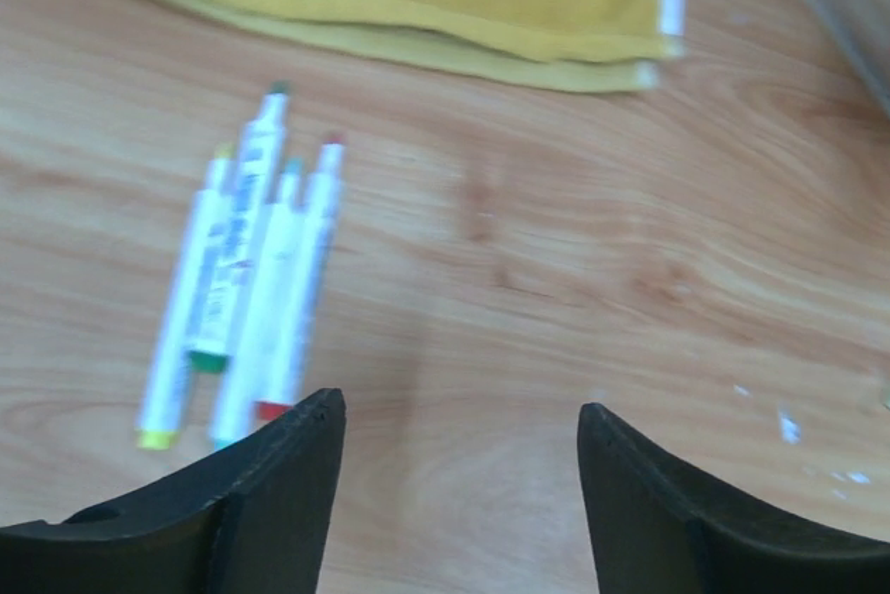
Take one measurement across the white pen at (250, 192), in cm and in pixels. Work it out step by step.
Actual span ≈ 11.3 cm
Opposite edges: (209, 371), (275, 84)
Span in pixels = √((275 − 209)² + (371 − 84)²) = 294 px
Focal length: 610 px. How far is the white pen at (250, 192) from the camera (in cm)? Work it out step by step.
Depth = focal length × actual span ÷ span in pixels = 610 × 11.3 ÷ 294 = 23.4 cm
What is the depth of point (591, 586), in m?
0.241
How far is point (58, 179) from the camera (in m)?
0.217
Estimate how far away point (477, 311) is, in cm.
24.4
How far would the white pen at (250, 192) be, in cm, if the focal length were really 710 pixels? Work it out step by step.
Depth = focal length × actual span ÷ span in pixels = 710 × 11.3 ÷ 294 = 27.3 cm
